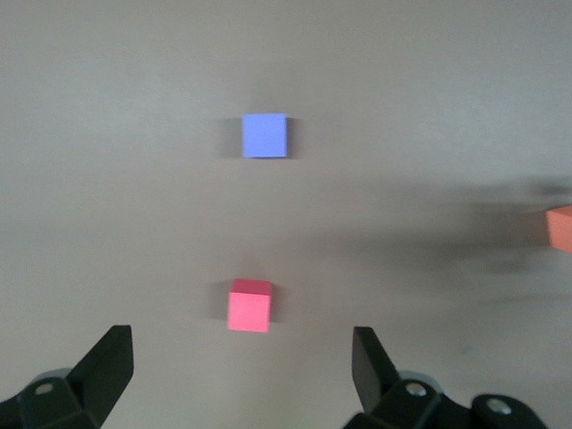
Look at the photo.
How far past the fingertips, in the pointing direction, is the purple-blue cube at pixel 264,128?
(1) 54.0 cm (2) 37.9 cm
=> (2)
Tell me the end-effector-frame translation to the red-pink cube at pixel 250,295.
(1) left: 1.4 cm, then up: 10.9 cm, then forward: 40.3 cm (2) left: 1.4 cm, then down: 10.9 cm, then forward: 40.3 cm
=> (2)
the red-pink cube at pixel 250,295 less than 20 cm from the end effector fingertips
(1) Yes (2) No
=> (2)
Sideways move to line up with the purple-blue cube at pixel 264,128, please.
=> right: 0.7 cm
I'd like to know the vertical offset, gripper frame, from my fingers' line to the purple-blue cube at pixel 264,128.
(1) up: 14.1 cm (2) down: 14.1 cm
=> (1)
